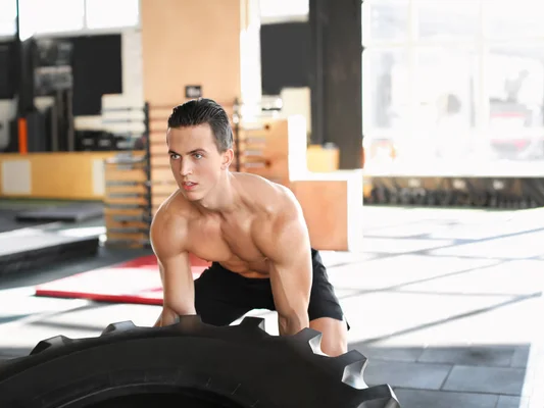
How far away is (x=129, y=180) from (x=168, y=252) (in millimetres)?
5406

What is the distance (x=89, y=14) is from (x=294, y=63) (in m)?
3.72

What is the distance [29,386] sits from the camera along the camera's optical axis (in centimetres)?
132

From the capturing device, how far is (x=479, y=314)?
433cm

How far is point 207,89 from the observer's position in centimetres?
713

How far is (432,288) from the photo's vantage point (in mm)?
5117

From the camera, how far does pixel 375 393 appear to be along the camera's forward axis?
1.27 m

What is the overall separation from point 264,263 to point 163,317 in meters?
0.43

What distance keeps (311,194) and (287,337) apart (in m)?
5.24

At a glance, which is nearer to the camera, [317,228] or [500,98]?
[317,228]

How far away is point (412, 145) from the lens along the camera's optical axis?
11625 mm

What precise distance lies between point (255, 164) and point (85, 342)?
5500 millimetres

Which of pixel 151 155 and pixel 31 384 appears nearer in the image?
pixel 31 384

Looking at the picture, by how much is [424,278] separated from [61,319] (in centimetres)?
253

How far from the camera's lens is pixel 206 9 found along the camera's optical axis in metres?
7.07

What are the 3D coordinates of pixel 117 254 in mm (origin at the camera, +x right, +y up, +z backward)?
(-1396, -458, -6913)

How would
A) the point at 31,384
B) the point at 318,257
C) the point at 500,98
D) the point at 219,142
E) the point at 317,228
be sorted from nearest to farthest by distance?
the point at 31,384 < the point at 219,142 < the point at 318,257 < the point at 317,228 < the point at 500,98

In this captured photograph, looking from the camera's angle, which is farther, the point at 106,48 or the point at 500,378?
the point at 106,48

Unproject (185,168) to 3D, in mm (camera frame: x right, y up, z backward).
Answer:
(-222, 90, -1955)

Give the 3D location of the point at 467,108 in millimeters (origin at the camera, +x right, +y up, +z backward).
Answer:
(2950, 1436, -11447)

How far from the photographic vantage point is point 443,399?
9.49 feet

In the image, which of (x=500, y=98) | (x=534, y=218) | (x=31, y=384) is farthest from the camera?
(x=500, y=98)

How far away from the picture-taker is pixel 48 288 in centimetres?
514
